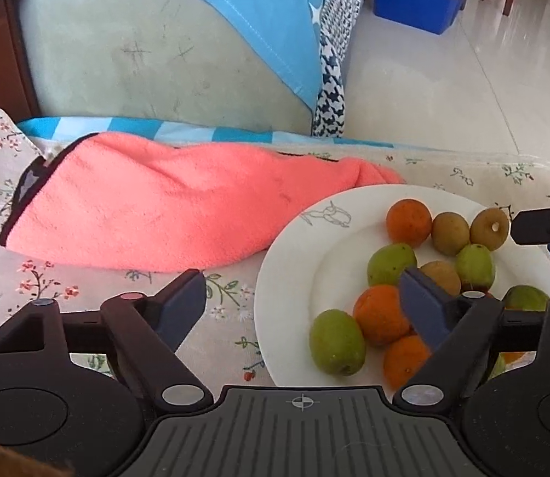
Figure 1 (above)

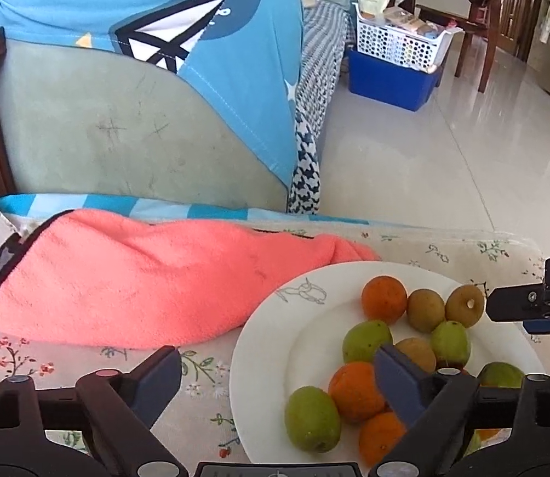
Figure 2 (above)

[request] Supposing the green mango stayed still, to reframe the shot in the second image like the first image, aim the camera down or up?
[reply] down
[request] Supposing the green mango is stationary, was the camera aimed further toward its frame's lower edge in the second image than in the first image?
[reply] no
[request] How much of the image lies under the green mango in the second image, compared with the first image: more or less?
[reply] less
